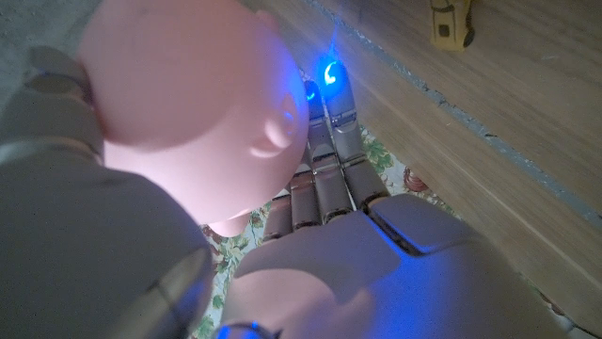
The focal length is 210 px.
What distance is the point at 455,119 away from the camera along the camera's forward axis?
9.96 inches

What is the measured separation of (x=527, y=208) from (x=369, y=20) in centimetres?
29.1

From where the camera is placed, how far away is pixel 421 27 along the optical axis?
20.3 cm

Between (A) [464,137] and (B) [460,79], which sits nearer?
(B) [460,79]

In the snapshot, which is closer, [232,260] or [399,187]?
[399,187]

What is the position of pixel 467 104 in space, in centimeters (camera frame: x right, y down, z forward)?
(18.2, -6.9, 22.3)

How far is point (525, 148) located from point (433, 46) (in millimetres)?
128

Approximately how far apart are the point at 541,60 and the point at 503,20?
37 millimetres

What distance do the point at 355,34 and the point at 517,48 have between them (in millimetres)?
188

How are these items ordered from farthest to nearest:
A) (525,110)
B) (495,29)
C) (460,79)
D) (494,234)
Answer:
(494,234), (460,79), (525,110), (495,29)

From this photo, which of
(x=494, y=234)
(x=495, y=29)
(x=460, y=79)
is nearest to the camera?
(x=495, y=29)

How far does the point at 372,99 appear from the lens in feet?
1.269

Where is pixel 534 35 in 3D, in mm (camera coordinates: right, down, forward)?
(159, -85, 140)

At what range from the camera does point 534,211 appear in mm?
258

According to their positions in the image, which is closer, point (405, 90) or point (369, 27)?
point (369, 27)

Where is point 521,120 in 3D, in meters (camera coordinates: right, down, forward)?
(0.202, -0.045, 0.189)

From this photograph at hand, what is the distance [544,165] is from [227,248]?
0.590 metres

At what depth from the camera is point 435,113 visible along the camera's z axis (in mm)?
276

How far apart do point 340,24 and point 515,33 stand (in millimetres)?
213

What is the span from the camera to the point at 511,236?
342 millimetres

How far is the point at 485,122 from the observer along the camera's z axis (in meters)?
0.222

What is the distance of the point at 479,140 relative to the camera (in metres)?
0.248

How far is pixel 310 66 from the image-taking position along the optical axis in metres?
0.529
